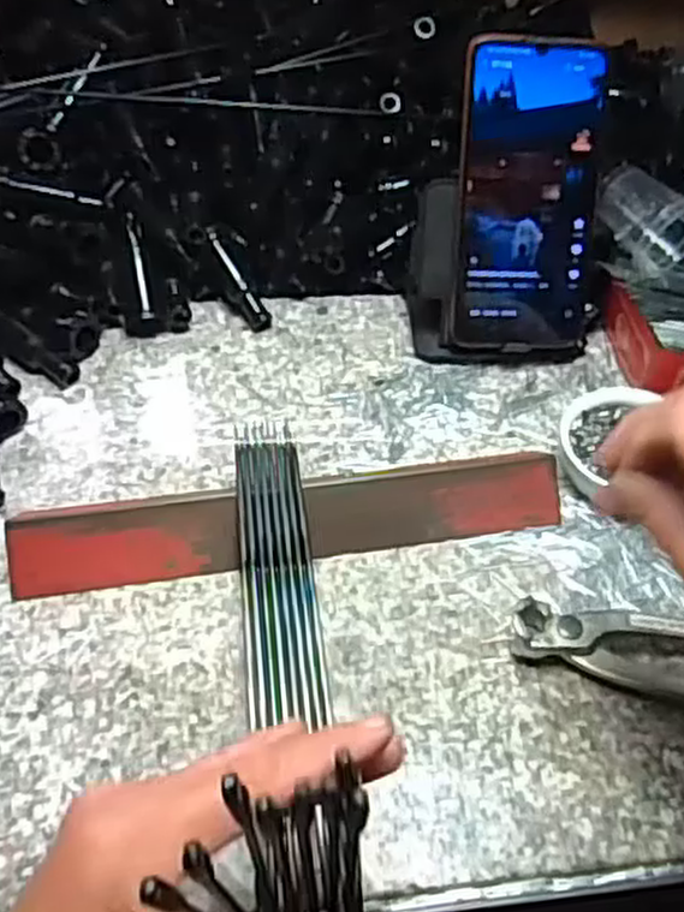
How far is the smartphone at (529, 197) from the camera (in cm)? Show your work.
Edges: (539, 38), (515, 358)
True size across the line of sight ≈ 17.6 cm
Apparent size = sqrt((539 - 515)^2 + (358 - 38)^2) = 321 px
Focal length ≈ 920 px
Distance from the camera = focal length * true size / apparent size = 920 * 17.6 / 321 = 50.4 cm
